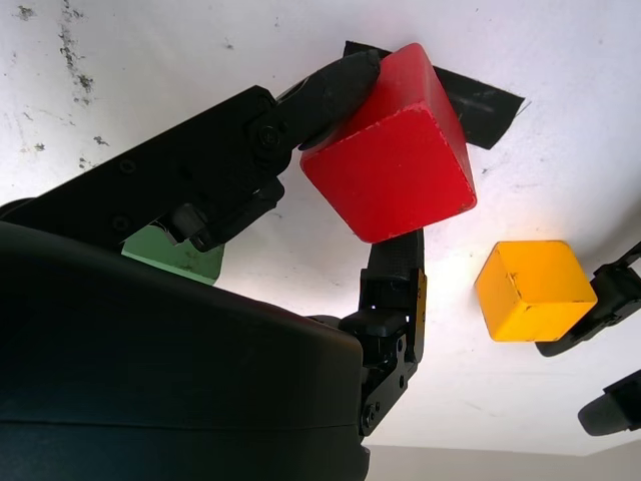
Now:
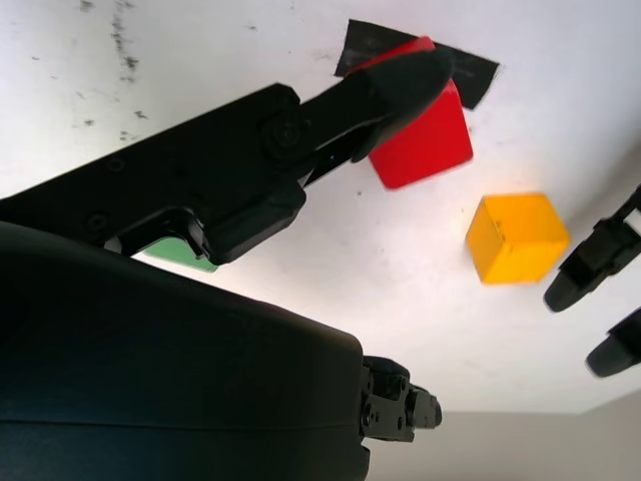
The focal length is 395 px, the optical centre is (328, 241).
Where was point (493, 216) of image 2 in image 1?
[507, 266]
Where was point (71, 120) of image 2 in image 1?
[19, 144]
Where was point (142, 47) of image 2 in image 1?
[96, 64]
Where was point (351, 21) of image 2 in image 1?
[348, 43]
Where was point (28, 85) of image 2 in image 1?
out of view
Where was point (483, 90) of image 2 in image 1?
[503, 128]
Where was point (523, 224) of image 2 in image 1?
[541, 279]
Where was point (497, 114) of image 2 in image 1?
[517, 154]
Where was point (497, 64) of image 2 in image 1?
[522, 99]
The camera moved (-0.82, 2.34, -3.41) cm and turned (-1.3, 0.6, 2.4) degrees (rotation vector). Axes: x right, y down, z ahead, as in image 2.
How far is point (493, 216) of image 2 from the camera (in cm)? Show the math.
Same point in image 1: (507, 266)
Lens distortion: small
With the camera's turn undone = (507, 266) rotated by (1.3, -0.6, -2.4) degrees = (503, 250)
Disparity in y = 250 - 216 = 34 px
Pixels from centre = 250 - 241 = 9 px
Depth = (focal length · move down - pixels from centre · move ahead) / disparity = (395 · 2.34 - 9 · (-3.41)) / 34 = (924.3 - (-30.69)) / 34 = 954.99 / 34 = 28.1 cm
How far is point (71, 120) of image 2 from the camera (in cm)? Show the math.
Same point in image 1: (19, 144)
Lens distortion: small
With the camera's turn undone = (19, 144) rotated by (1.3, -0.6, -2.4) degrees = (6, 147)
Disparity in x = 6 - 71 = -65 px
Pixels from centre = 6 - 328 = -322 px
Depth = (focal length · move right - pixels from centre · move ahead) / disparity = (395 · (-0.82) - (-322) · (-3.41)) / (-65) = (-323.9 - 1098.02) / (-65) = -1421.92 / (-65) = 21.9 cm
